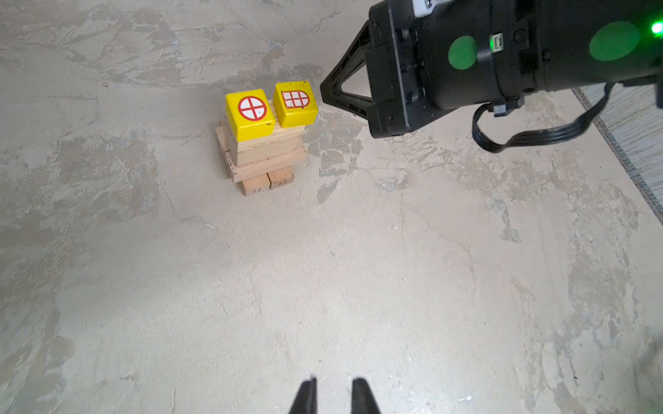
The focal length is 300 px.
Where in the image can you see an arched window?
[294, 103]

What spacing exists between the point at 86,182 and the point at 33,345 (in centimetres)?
11.8

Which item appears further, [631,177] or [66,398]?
[631,177]

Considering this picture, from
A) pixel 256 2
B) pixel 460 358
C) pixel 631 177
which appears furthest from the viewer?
pixel 631 177

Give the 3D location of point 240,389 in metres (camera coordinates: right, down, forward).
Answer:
(-0.072, 0.135, 0.251)

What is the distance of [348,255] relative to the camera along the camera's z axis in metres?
0.31

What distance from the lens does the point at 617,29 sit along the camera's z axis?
117 millimetres

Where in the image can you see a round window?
(250, 115)

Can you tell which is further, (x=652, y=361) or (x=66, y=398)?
(x=652, y=361)

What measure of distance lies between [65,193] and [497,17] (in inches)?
13.00

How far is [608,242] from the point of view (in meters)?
0.44

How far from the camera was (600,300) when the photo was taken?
0.40 metres

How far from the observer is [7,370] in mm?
215

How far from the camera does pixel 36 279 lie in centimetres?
23.4

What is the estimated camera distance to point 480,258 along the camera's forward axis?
36.1cm

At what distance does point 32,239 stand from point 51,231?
0.040 ft

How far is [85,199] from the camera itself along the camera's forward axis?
0.852 ft

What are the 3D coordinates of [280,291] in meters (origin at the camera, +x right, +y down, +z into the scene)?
(-0.047, 0.072, 0.283)

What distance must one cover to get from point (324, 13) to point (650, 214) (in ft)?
1.95
